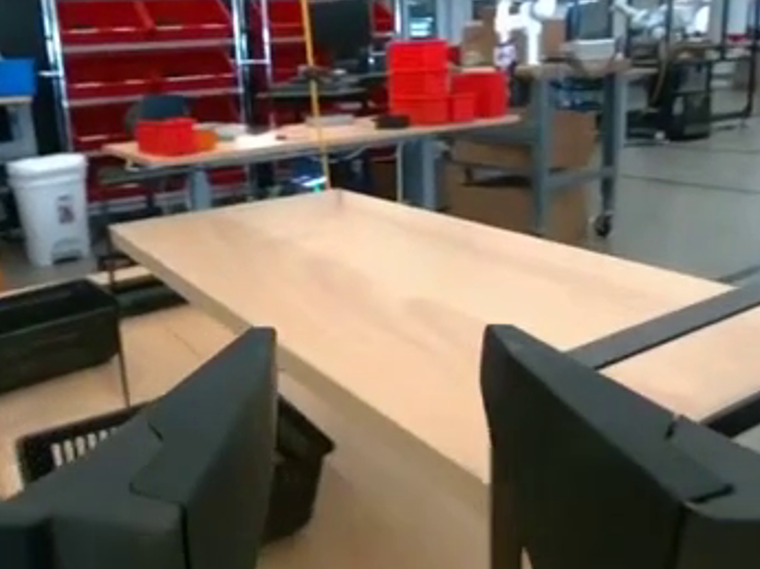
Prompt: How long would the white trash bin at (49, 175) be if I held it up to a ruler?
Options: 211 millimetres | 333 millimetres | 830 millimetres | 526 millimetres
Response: 526 millimetres

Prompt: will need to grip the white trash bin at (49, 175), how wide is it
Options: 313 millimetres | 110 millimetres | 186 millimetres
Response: 313 millimetres

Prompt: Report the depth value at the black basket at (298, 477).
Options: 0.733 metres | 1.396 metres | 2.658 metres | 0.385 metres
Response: 0.385 metres

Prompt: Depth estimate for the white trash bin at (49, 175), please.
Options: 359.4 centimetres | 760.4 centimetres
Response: 359.4 centimetres

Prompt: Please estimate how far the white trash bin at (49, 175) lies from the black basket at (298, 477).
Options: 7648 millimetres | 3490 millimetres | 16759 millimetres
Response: 3490 millimetres

